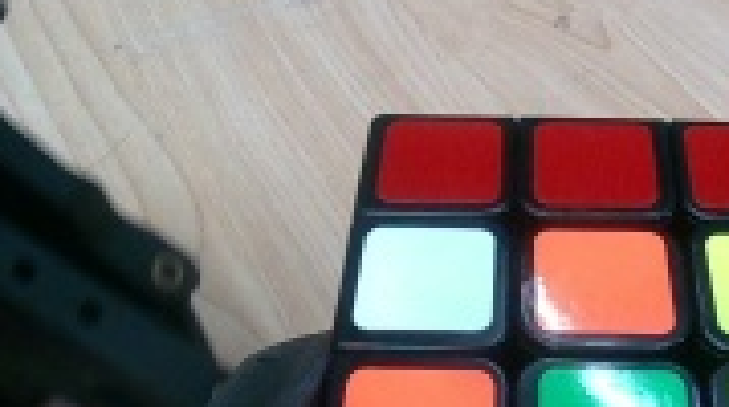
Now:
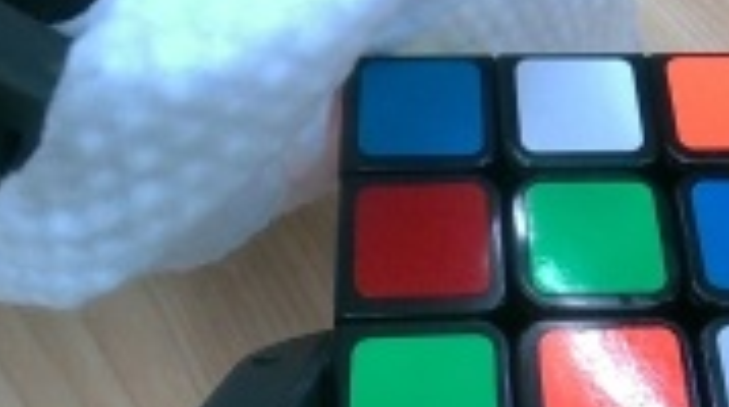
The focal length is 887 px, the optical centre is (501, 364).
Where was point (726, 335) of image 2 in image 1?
moved
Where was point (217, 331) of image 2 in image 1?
out of view
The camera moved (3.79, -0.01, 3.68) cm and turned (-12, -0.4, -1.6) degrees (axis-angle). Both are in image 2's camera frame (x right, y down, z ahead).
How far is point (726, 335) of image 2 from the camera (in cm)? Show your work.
Match in image 1: it moved, so can't triangulate
Estimated depth ≈ 8.5 cm
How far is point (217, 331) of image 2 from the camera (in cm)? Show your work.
Match in image 1: out of view, so can't triangulate
Estimated depth ≈ 15.2 cm
